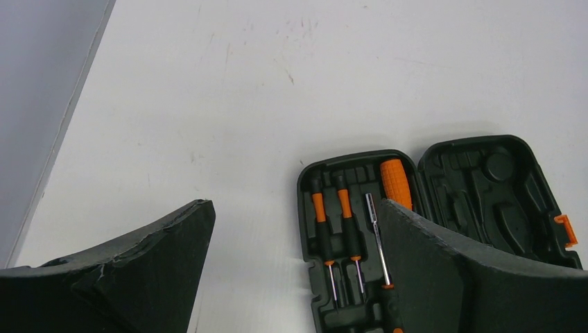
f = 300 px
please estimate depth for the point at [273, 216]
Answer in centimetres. 36 cm
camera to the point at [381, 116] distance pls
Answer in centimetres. 40 cm
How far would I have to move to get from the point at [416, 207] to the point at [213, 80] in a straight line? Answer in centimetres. 31 cm
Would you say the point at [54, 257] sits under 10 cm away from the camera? no
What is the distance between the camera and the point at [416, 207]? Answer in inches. 14 in
